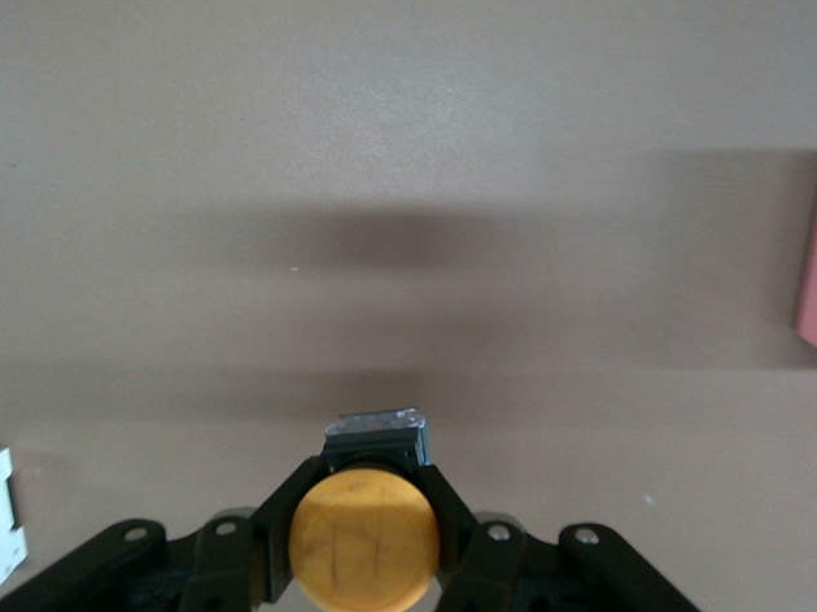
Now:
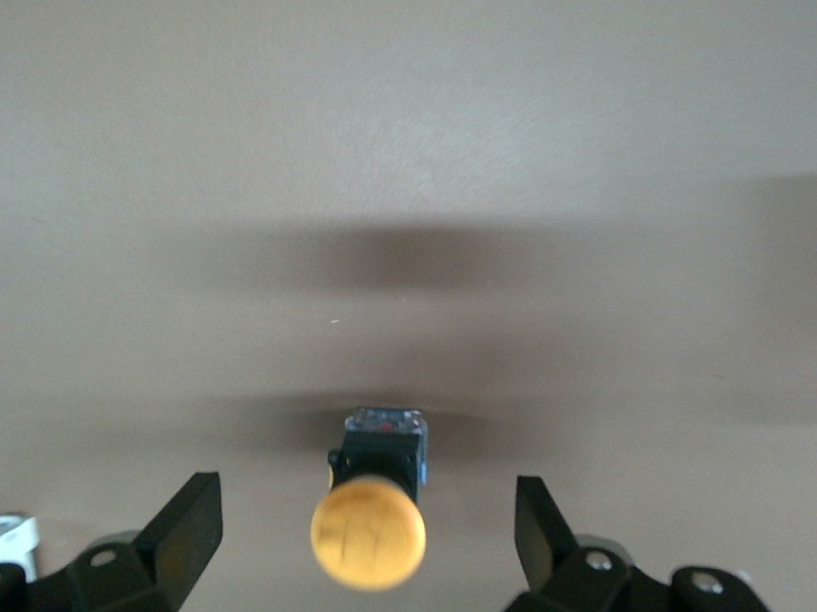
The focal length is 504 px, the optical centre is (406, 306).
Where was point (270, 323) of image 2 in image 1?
[234, 269]
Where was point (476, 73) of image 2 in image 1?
[425, 46]
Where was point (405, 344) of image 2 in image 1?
[357, 291]
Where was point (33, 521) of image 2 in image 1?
[8, 451]
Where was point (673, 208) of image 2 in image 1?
[596, 175]
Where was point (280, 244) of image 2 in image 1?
[245, 196]
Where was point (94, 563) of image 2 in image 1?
on the gripper
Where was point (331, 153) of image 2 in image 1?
[292, 114]
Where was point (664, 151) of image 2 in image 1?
[589, 124]
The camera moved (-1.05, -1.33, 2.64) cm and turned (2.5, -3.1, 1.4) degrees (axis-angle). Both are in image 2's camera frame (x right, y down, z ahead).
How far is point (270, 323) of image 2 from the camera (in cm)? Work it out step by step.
Same point in image 1: (234, 269)
Lens distortion: small
With the camera's turn undone = (234, 269) rotated by (-2.5, 3.1, -1.4) degrees = (264, 295)
Disparity in y = 295 - 323 = -28 px
Pixels from centre = 295 - 306 = -11 px
Depth = (focal length * move down - pixels from centre * move ahead) / disparity = (504 * (-1.33) - (-11) * 2.64) / (-28) = (-670.32 - (-29.04)) / (-28) = -641.28 / (-28) = 22.9 cm
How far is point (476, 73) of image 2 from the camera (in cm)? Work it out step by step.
Same point in image 1: (425, 46)
Lens distortion: small
With the camera's turn undone = (425, 46) rotated by (-2.5, 3.1, -1.4) degrees = (446, 72)
Disparity in x = 446 - 476 = -30 px
Pixels from centre = 446 - 406 = 40 px
Depth = (focal length * move right - pixels from centre * move ahead) / disparity = (504 * (-1.05) - 40 * 2.64) / (-30) = (-529.2 - 105.6) / (-30) = -634.8 / (-30) = 21.2 cm
